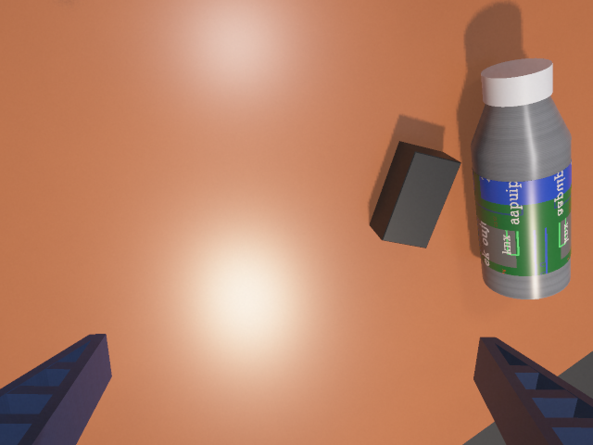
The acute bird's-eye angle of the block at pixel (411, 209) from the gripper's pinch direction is 74 degrees.
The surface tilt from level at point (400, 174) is 89 degrees.
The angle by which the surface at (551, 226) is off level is 2 degrees.
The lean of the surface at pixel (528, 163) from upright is 66 degrees.
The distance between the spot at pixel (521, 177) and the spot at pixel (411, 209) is 2.0 in.
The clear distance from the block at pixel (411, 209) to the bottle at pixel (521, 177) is 0.3 in.
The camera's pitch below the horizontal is 63 degrees.
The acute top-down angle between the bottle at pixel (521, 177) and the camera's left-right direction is 76 degrees.
